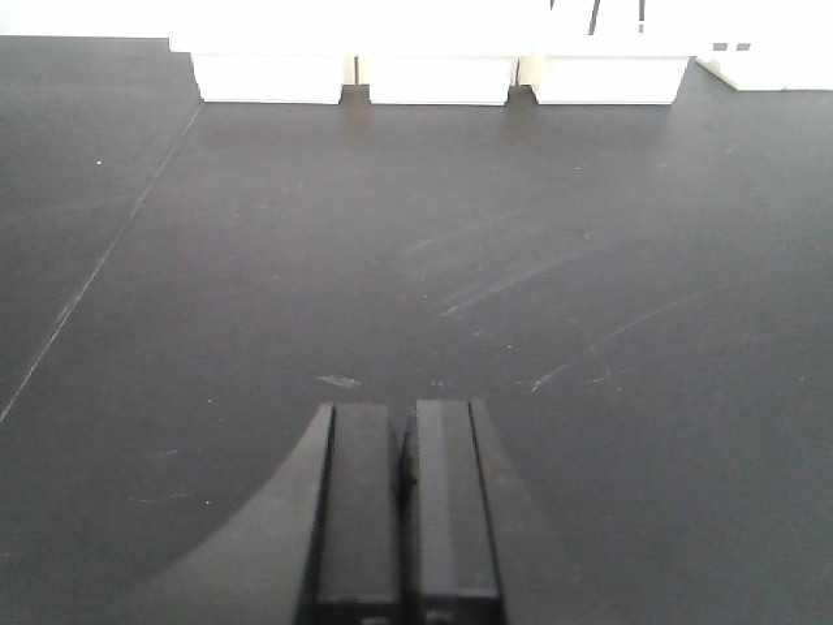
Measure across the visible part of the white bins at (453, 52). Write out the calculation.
Actual size ~ 14.7 cm
Edge pixels: (361, 52), (529, 52)
Size in pixels = 529 - 361 = 168 px
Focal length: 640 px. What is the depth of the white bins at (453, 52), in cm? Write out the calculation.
Depth = focal length * actual size / size in pixels = 640 * 14.7 / 168 = 56.0 cm
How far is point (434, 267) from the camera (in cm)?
39.4
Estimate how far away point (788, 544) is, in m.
0.245
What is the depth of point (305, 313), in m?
0.356
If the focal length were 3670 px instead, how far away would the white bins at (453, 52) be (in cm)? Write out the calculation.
Depth = focal length * actual size / size in pixels = 3670 * 14.7 / 168 = 321.1 cm
